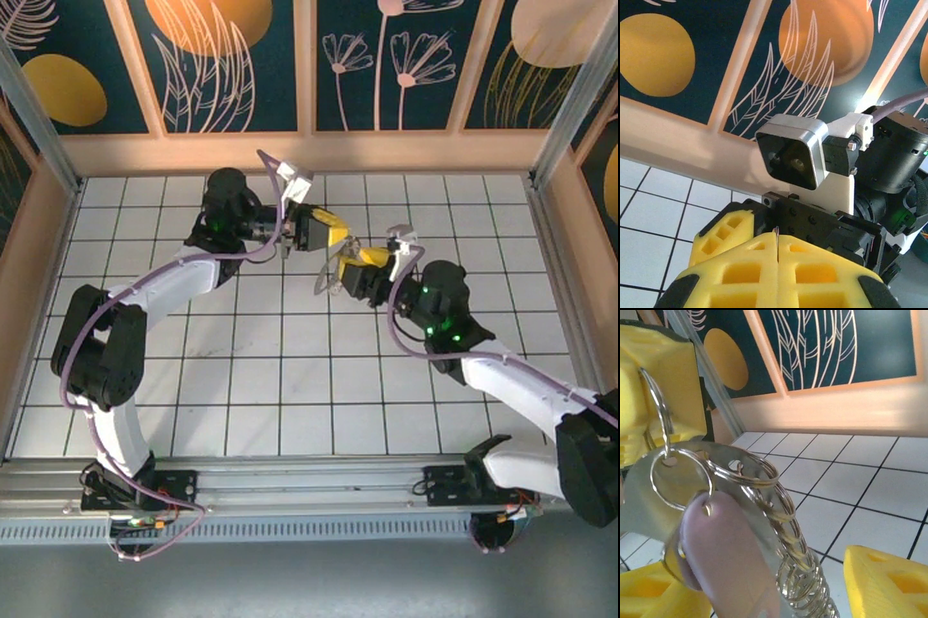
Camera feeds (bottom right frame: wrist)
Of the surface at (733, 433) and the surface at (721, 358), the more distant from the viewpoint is the surface at (733, 433).
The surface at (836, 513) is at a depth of 16.4 inches.
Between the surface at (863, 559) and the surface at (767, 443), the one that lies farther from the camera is the surface at (767, 443).
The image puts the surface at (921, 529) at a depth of 13.2 inches.
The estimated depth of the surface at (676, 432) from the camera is 3.0 inches.
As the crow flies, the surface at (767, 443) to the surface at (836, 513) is 14.1 inches.
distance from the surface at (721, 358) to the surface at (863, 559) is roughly 30.3 inches
